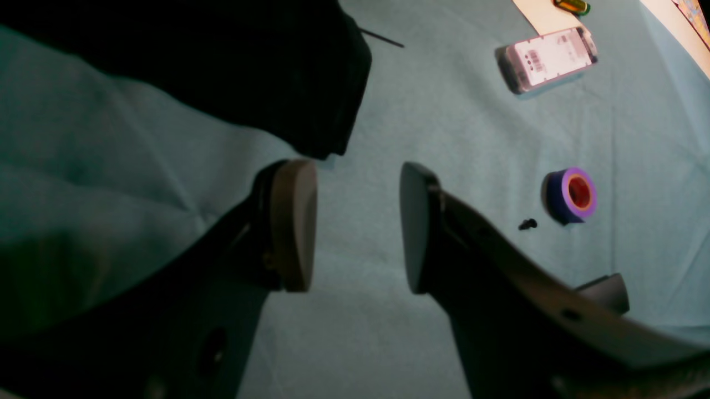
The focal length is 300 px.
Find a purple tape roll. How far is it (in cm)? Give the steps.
Position in the image: (570, 184)
Edge pixels: (571, 168), (571, 222)
Apparent span = 222 - 168 = 54 px
Physical span ≈ 5.4 cm
Distance from the camera = focal length × physical span / apparent span = 300 × 5.4 / 54 = 30.0 cm
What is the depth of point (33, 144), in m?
0.159
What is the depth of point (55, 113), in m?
0.165
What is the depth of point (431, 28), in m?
0.280
